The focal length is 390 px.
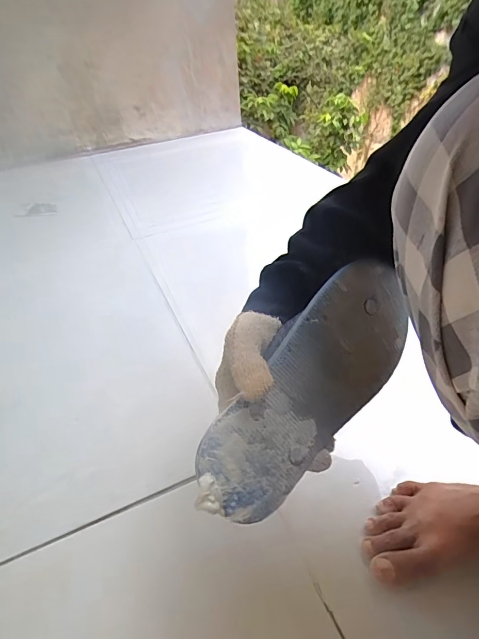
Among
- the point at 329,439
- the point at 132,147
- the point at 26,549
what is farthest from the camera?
the point at 132,147

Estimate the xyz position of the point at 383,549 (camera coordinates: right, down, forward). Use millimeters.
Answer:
(137, 219, 374)

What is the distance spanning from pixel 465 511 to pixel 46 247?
94.0 centimetres

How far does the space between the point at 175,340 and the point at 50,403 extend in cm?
20.5

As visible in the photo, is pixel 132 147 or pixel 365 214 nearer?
pixel 365 214

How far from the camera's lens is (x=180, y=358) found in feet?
2.00

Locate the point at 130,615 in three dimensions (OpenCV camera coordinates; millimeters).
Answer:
(-100, 272, 361)

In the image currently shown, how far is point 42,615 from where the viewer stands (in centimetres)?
36.1

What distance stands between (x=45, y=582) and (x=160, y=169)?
4.224 ft

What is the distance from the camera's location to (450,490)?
39.8 centimetres

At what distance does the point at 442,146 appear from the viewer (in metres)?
0.18

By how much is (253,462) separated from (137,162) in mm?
1344

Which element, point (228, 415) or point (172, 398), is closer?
point (228, 415)

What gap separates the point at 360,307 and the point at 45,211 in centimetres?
100.5

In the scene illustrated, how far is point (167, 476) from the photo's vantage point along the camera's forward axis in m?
0.46

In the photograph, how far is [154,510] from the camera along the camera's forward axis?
1.414 feet

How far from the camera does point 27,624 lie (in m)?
0.36

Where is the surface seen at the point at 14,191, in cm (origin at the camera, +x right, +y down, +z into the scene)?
(-71.3, -40.4, 124.3)

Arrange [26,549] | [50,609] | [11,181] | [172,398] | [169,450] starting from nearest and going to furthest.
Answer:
[50,609]
[26,549]
[169,450]
[172,398]
[11,181]

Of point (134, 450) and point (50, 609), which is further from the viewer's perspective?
point (134, 450)

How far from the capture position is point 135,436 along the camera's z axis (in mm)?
506

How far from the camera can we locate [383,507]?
1.336 ft

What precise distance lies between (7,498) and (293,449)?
13.80 inches
